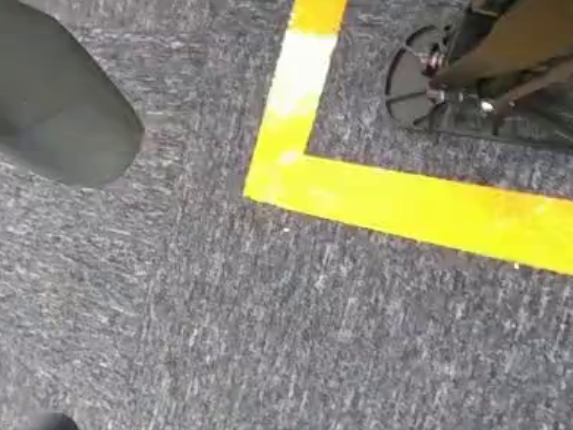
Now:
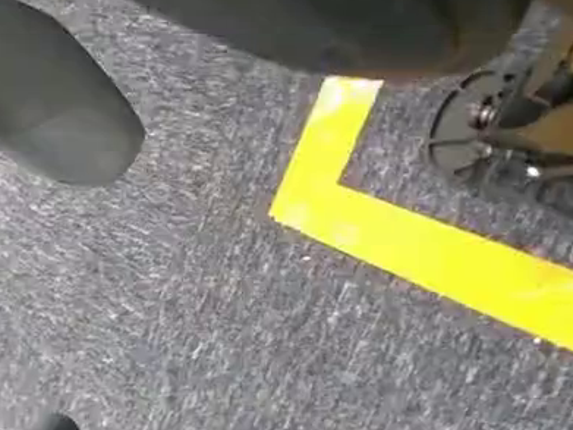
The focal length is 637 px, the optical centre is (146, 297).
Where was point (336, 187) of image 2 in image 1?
[304, 157]
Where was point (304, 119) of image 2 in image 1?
[263, 100]
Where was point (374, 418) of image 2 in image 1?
[374, 370]
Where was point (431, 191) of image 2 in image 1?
[394, 146]
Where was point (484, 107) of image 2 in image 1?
[432, 54]
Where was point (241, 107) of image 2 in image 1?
[202, 99]
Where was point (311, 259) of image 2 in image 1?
[290, 229]
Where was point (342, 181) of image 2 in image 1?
[308, 151]
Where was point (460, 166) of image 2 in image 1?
[418, 117]
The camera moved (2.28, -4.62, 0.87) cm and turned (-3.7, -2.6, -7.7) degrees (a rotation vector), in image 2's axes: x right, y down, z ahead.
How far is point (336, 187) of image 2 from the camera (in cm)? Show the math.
In image 1: (304, 157)
Lens distortion: small
Without the rotation = (304, 157) rotated by (3.7, 2.6, 7.7) degrees = (358, 136)
Parallax in y = 136 - 187 = -51 px
Pixels from centre = 136 - 297 = -161 px
Depth = (focal length · move down - pixels from centre · move ahead) / parallax = (637 · (-4.62) - (-161) · 0.87) / (-51) = (-2942.94 - (-140.07)) / (-51) = -2802.87 / (-51) = 55.0 cm
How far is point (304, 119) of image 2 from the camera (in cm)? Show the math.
In image 1: (263, 100)
Lens distortion: small
Without the rotation = (263, 100) rotated by (3.7, 2.6, 7.7) degrees = (325, 72)
Parallax in y = 72 - 119 = -47 px
Pixels from centre = 72 - 297 = -225 px
Depth = (focal length · move down - pixels from centre · move ahead) / parallax = (637 · (-4.62) - (-225) · 0.87) / (-47) = (-2942.94 - (-195.75)) / (-47) = -2747.19 / (-47) = 58.5 cm
